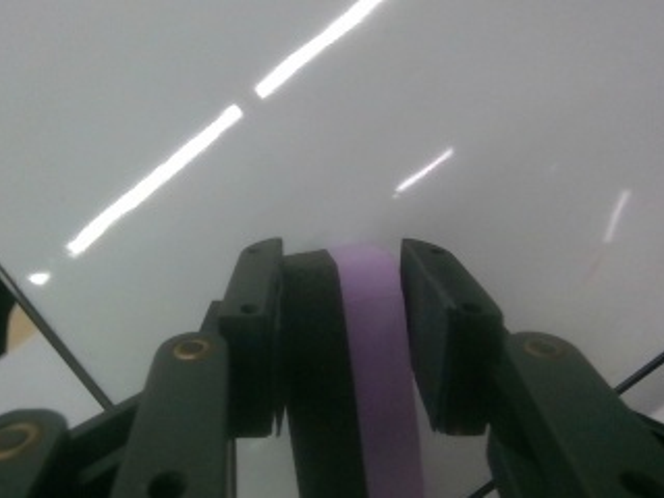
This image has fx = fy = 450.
Operator: The purple eraser near (378,364) or pixel (148,333): which one is farther away from the camera?
Robot: pixel (148,333)
Operator: Please tell me the depth of pixel (598,131) as seen from the camera.
Robot: 154 mm
Operator: Check whether pixel (382,469) lies at a greater depth than pixel (652,407).
Robot: nope
Operator: Is it pixel (268,405) or pixel (258,235) that's closer to the camera?
Robot: pixel (268,405)
Operator: Can you tell how far pixel (77,455) is from the camera?
Robot: 60 mm
Operator: Between pixel (652,407) and pixel (148,333), what's the distance?
Robot: 186 mm
